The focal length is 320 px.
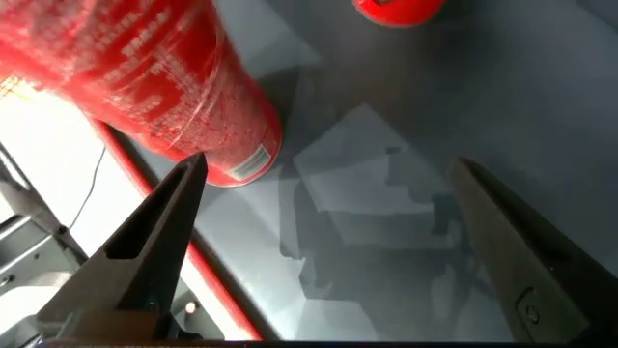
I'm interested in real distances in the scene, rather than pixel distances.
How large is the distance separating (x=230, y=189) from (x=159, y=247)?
0.14 meters

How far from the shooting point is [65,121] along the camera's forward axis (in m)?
0.25

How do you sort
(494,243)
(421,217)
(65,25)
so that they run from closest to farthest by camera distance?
(65,25), (494,243), (421,217)

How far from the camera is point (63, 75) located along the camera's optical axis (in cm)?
8.3

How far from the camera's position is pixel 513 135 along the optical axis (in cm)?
21.7

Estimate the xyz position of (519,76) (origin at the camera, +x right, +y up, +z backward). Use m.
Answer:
(0.154, 0.070, -0.226)

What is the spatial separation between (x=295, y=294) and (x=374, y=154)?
0.11 meters

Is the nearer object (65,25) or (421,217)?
(65,25)

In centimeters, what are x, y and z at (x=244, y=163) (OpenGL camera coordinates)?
(-3.6, 0.6, -18.1)

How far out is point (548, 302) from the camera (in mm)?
71

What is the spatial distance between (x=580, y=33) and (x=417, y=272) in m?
0.21

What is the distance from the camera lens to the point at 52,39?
0.07m

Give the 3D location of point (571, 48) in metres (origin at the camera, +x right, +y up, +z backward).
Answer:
(0.193, 0.091, -0.228)

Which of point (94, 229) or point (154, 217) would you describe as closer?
point (154, 217)

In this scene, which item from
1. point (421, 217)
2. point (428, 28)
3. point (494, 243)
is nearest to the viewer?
point (494, 243)

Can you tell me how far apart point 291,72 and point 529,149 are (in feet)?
0.58

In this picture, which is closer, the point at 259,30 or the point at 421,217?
the point at 421,217

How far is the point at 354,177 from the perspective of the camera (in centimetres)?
21.7

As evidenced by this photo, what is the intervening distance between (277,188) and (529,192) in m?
0.17

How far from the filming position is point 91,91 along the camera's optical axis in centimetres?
9.1

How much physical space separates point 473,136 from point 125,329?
22.6 cm

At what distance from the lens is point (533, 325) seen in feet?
0.25

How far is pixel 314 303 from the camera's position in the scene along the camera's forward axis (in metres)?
0.20
